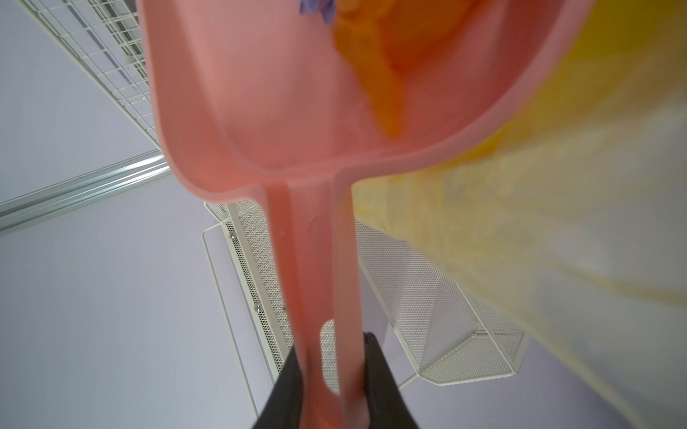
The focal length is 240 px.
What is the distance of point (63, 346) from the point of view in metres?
0.34

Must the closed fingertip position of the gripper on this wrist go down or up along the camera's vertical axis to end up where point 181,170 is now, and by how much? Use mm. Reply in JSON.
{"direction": "up", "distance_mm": 67}

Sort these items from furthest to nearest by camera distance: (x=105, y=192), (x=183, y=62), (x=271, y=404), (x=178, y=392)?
1. (x=105, y=192)
2. (x=178, y=392)
3. (x=183, y=62)
4. (x=271, y=404)

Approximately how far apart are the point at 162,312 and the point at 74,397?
13.5 cm

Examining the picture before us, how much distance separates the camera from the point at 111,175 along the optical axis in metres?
0.42

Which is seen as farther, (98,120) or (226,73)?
(98,120)

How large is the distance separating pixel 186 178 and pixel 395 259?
330 mm

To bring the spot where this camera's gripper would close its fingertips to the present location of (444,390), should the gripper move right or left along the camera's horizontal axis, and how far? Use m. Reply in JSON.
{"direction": "right", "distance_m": 0.155}

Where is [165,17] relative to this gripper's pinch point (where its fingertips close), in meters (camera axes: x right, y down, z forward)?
(-0.083, -0.140, 0.024)

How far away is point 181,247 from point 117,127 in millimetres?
199

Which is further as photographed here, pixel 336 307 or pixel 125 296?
pixel 125 296

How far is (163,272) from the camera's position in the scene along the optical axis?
0.38 metres

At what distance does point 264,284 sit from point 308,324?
29.7 cm

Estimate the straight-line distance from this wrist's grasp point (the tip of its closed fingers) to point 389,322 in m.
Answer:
0.28

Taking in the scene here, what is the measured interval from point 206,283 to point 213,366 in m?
0.11

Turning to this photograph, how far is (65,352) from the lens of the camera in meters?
0.34

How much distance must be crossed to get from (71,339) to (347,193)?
502mm

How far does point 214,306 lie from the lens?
1.182 ft

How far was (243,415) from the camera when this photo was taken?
1.024 ft

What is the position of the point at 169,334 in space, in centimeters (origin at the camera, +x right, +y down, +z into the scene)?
(-24.2, 16.6, 34.9)

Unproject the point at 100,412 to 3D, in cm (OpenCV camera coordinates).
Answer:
(-31.0, 24.7, 31.6)

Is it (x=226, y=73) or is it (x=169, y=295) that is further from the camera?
(x=169, y=295)

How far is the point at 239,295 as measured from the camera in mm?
355

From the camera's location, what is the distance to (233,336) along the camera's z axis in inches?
13.05

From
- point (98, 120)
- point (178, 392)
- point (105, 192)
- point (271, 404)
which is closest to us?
point (271, 404)

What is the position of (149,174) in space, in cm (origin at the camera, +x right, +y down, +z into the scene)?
(-33.7, -6.3, 43.4)

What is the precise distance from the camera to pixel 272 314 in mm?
337
